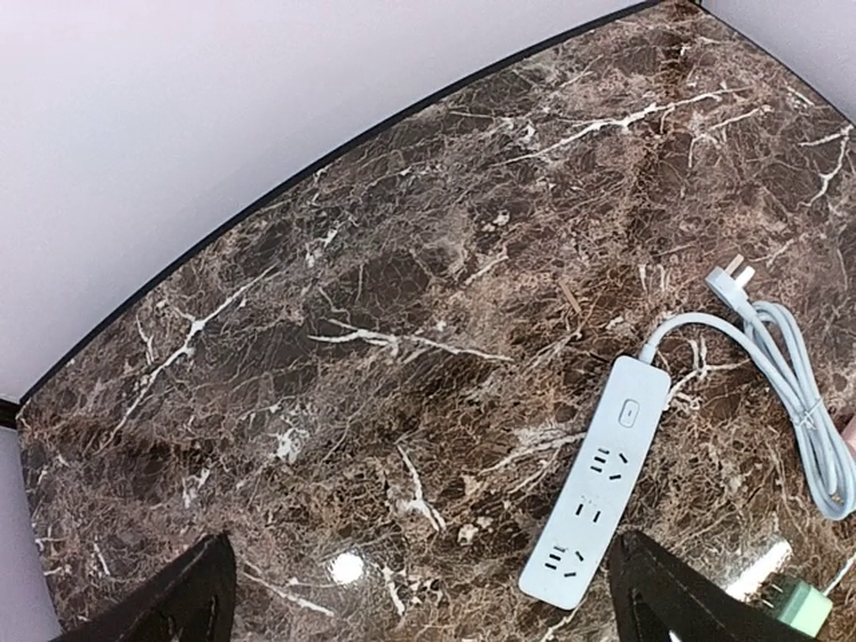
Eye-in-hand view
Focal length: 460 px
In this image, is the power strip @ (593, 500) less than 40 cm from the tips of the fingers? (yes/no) Yes
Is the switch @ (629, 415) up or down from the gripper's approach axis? Down
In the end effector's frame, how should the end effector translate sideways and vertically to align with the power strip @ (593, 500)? 11.1 cm right; 12.6 cm down
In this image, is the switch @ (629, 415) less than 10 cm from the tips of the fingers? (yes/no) No
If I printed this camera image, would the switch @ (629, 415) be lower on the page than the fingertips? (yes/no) No
